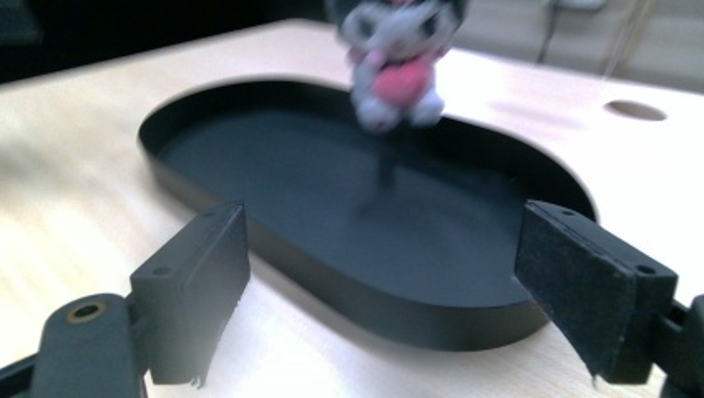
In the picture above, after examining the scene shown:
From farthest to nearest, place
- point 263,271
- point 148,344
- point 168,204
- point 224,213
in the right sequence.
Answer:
point 168,204
point 263,271
point 224,213
point 148,344

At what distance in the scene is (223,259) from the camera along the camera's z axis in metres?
0.079

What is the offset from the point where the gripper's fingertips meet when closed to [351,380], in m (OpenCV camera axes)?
(-0.009, 0.064, 0.026)

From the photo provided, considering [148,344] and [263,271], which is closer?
[148,344]

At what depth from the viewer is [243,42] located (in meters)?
0.538

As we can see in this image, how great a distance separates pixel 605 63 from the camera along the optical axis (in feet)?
3.735

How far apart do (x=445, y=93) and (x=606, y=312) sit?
0.342 metres

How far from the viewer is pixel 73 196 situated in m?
0.229

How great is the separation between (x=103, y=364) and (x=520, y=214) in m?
0.209

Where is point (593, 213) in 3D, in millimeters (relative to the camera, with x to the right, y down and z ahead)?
(114, 7, 169)

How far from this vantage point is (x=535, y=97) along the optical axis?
366 millimetres

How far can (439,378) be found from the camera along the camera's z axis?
0.456 ft

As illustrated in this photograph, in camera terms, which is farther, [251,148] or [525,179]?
[251,148]

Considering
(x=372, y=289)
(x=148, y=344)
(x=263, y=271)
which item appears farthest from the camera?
(x=263, y=271)

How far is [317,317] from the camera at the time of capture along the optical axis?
0.522 feet

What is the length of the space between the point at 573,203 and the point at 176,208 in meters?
0.226

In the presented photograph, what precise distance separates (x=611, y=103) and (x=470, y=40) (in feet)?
3.715

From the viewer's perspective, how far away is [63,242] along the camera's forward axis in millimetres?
195

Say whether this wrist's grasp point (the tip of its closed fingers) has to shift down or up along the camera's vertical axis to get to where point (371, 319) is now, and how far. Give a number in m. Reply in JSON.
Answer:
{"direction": "down", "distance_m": 0.044}

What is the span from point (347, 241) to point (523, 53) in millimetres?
1331

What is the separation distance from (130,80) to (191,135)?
0.182 m

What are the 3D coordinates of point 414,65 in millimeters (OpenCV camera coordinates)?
(36, -76, 204)

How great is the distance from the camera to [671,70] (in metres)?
1.026

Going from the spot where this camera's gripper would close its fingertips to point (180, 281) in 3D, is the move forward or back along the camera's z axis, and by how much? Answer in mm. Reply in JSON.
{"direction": "back", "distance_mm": 51}

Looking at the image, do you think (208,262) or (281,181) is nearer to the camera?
(208,262)

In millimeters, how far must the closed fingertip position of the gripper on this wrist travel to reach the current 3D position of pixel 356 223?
94

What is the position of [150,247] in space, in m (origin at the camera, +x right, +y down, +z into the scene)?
(-0.107, 0.026, 0.192)
